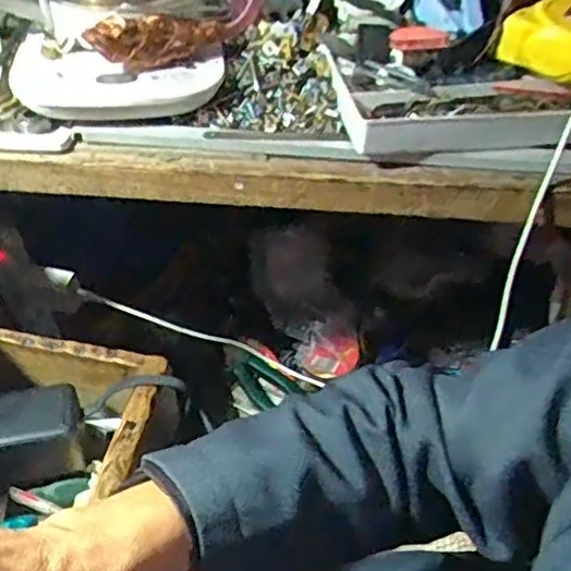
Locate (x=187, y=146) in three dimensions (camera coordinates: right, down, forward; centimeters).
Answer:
(-7.5, -10.5, 53.0)

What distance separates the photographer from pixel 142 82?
0.539m

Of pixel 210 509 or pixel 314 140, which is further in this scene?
pixel 314 140

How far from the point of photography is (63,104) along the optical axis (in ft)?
1.724

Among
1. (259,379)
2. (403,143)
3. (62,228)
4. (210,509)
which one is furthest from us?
(259,379)

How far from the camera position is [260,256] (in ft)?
2.799

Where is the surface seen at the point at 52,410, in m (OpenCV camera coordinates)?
(-0.172, 0.092, 0.491)

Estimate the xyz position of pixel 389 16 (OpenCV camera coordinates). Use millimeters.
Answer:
(82, -215, 584)

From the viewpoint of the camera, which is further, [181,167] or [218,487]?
[181,167]

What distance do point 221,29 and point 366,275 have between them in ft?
1.189

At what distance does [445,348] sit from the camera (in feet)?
2.714

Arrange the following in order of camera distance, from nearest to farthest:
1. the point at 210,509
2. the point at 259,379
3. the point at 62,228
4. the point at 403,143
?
the point at 210,509 < the point at 403,143 < the point at 62,228 < the point at 259,379

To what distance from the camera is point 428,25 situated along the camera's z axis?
568 millimetres

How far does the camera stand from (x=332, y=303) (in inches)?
33.54

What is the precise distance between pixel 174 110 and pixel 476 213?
23.8 cm

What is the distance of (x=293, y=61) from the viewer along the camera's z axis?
0.570 metres

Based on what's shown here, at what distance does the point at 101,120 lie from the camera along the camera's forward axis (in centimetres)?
52.9

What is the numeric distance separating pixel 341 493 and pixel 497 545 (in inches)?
3.49

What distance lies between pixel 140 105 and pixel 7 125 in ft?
0.382

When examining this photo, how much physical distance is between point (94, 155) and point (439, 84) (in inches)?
10.38

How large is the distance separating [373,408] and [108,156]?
0.281m

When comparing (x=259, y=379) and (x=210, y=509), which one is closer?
(x=210, y=509)

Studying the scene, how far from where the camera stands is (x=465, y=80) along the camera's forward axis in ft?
1.788
